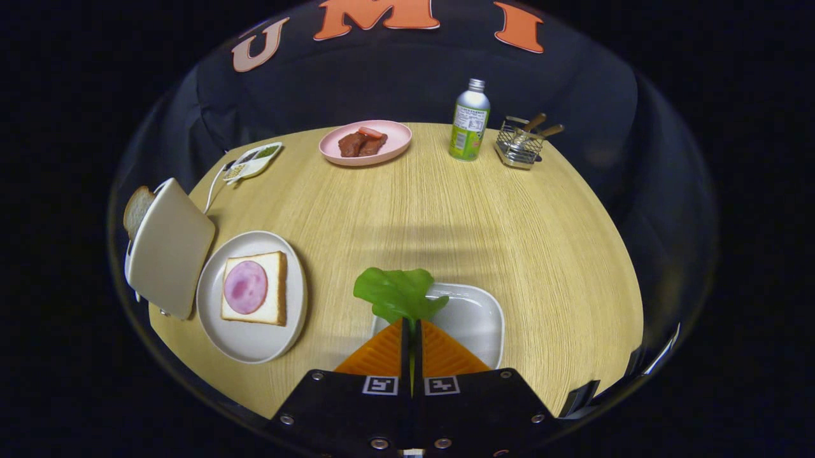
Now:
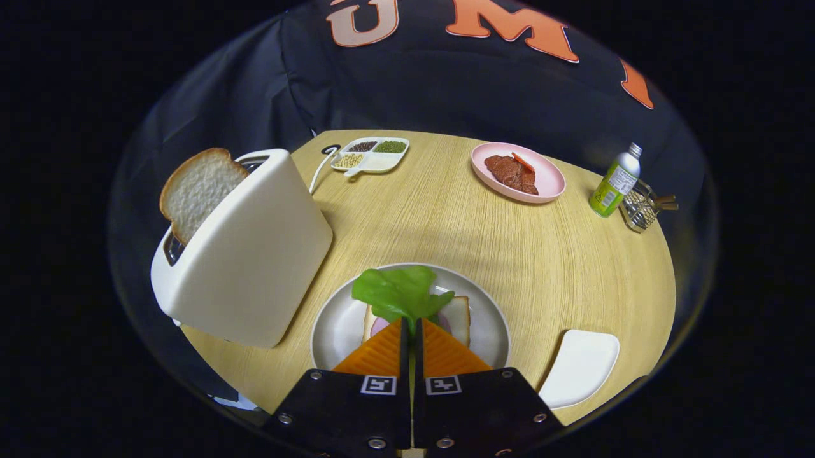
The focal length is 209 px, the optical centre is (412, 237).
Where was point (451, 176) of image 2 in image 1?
[305, 163]
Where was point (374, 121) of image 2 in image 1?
[272, 130]
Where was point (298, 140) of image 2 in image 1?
[213, 161]
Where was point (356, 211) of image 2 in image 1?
[234, 210]
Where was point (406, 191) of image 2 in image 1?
[268, 185]
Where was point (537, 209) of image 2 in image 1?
[376, 169]
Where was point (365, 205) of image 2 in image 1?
[241, 202]
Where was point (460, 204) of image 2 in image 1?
[302, 184]
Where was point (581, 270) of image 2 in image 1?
[418, 214]
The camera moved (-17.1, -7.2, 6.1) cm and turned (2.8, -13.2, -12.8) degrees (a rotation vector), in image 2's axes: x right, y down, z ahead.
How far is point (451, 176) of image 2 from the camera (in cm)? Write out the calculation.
Same point in image 1: (305, 163)
Lens distortion: too large to triangulate
Depth by eye ≈ 38.0 cm
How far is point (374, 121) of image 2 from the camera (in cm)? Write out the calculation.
Same point in image 1: (272, 130)
Lens distortion: too large to triangulate
Depth by eye ≈ 65.9 cm
